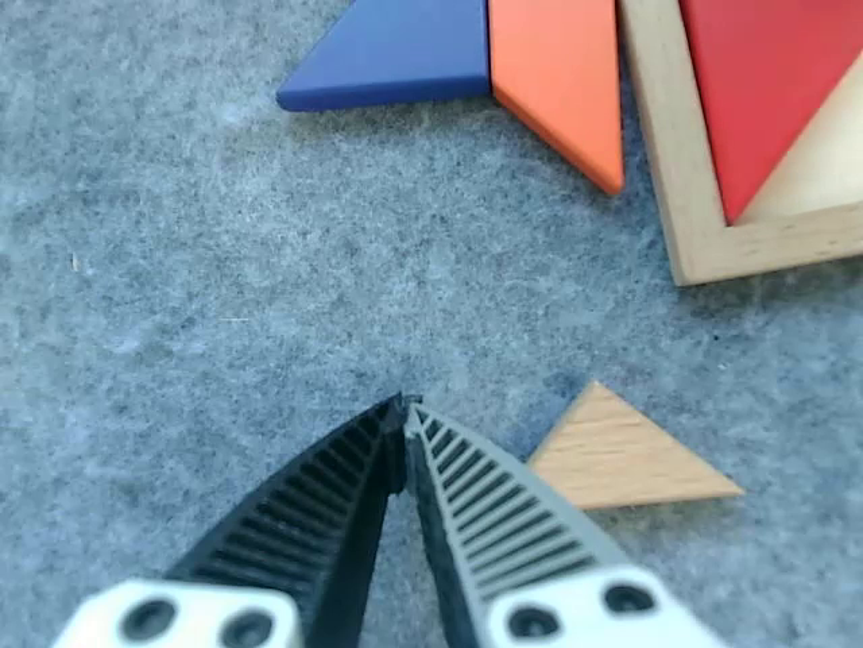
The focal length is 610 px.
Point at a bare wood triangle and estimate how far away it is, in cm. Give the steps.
Position in the image: (620, 452)
Edge pixels: (612, 506), (666, 434)
Span in pixels = sqrt((666 - 612)^2 + (506 - 434)^2) = 90 px
Physical span ≈ 1.7 cm
Distance = focal length * physical span / span in pixels = 610 * 1.7 / 90 = 11.5 cm
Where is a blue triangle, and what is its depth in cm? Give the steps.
Position in the image: (398, 61)
Edge pixels: (305, 57), (487, 48)
Span in pixels = sqrt((487 - 305)^2 + (57 - 48)^2) = 182 px
Physical span ≈ 3.8 cm
Distance = focal length * physical span / span in pixels = 610 * 3.8 / 182 = 12.7 cm
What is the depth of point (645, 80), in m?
0.117
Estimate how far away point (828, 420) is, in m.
0.117
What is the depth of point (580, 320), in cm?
12.4
